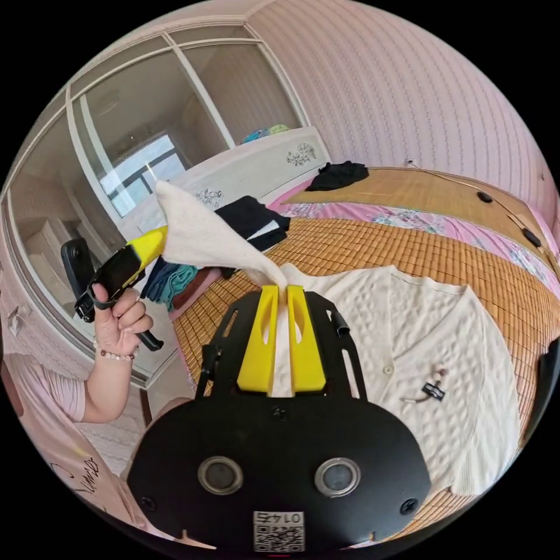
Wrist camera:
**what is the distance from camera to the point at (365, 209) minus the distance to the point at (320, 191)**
Approximately -35.4 centimeters.

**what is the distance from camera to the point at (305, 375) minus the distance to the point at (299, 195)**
Approximately -99.3 centimeters.

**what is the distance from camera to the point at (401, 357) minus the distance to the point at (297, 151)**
Approximately -82.9 centimeters.

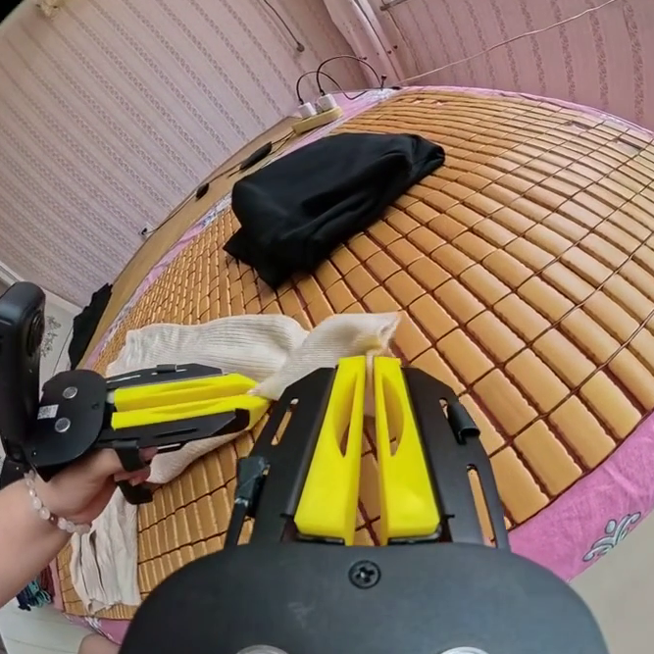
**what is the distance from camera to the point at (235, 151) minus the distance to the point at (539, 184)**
Approximately 120.9 centimeters.

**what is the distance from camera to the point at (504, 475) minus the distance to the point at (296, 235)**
Approximately -15.3 centimeters.

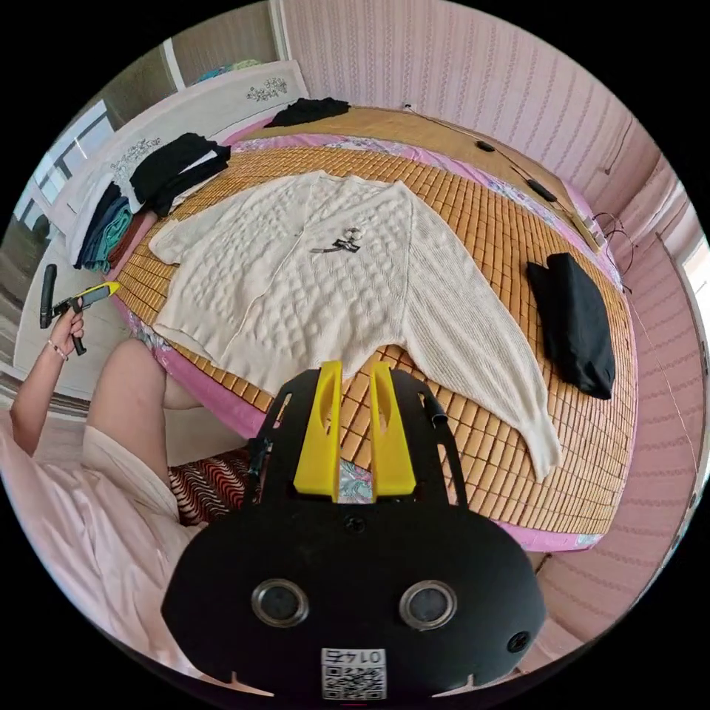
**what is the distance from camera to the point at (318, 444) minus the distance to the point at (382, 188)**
Approximately -31.4 centimeters.

